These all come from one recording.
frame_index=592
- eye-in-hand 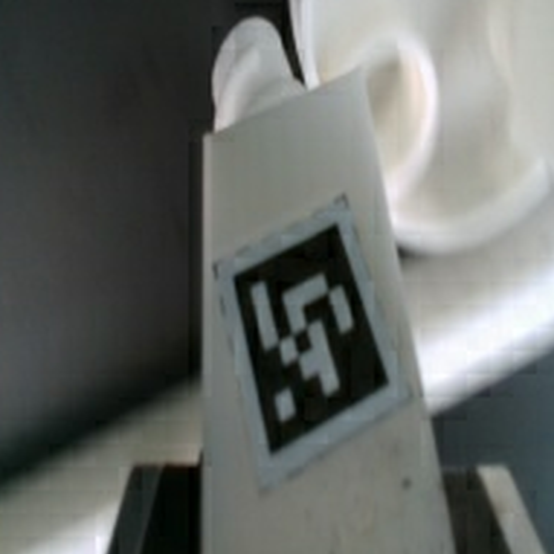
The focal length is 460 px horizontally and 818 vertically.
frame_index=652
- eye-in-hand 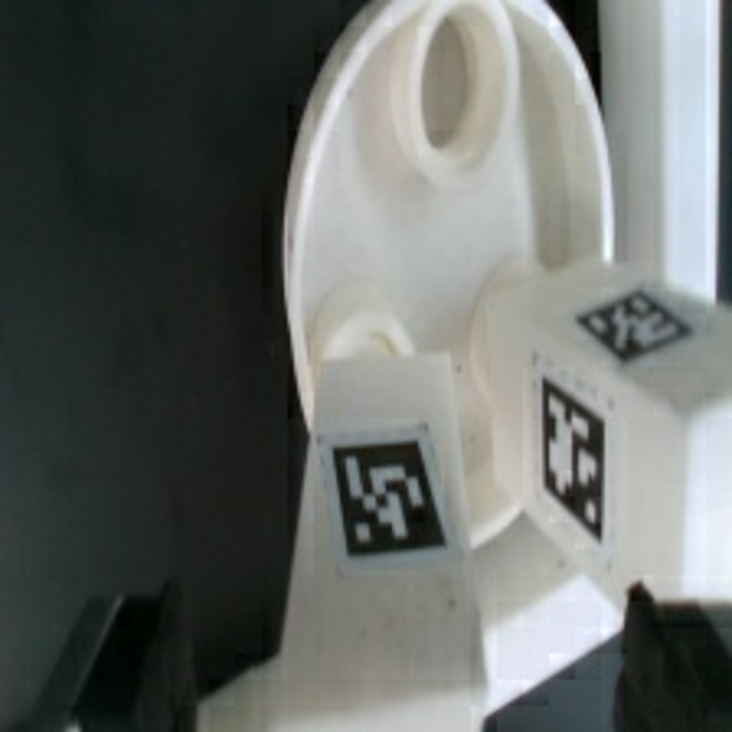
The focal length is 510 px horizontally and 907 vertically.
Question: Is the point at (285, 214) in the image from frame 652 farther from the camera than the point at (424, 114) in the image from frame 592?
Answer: Yes.

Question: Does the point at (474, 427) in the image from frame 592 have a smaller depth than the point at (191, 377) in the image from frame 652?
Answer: No.

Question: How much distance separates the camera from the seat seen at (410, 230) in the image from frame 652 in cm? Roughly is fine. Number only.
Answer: 17

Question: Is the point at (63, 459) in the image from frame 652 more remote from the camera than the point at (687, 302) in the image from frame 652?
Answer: Yes.

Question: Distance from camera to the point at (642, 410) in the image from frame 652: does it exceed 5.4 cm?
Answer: Yes.

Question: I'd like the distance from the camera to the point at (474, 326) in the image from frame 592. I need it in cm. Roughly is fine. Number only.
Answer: 17

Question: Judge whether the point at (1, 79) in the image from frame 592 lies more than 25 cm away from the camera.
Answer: No.

